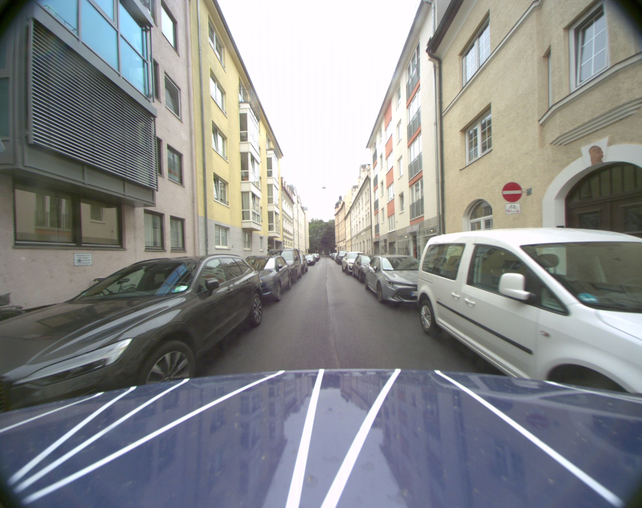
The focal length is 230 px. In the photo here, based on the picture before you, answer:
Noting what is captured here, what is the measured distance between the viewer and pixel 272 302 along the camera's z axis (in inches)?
290

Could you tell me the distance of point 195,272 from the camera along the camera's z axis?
342 centimetres

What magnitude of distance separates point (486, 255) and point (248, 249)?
16094 mm

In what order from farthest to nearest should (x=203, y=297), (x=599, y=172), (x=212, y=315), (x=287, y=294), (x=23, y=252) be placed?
1. (x=287, y=294)
2. (x=599, y=172)
3. (x=23, y=252)
4. (x=212, y=315)
5. (x=203, y=297)

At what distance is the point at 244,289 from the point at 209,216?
7.99 m

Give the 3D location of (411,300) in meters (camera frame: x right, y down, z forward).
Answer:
(2.30, 1.13, 5.81)

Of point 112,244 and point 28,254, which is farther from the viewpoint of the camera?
point 112,244

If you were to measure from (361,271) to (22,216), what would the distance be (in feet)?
35.5

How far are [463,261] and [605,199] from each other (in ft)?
20.0

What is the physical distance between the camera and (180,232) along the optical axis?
9.15 meters

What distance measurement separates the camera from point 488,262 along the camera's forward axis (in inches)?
105

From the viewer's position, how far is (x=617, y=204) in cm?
463

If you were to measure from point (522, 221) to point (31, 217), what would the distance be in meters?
12.2

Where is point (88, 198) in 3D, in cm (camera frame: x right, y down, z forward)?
(-535, -133, 515)

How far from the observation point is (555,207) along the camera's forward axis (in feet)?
18.5

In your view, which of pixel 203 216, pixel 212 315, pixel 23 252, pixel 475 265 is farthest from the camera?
pixel 203 216

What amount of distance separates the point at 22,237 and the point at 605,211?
12234mm

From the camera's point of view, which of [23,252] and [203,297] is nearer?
[203,297]

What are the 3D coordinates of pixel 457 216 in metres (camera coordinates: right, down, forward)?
(5.96, -1.77, 9.94)

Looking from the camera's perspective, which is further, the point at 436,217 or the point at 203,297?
the point at 436,217

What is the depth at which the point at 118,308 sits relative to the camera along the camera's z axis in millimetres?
2982

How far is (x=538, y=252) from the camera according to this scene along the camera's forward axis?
7.65 ft

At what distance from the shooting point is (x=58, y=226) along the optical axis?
5233 millimetres
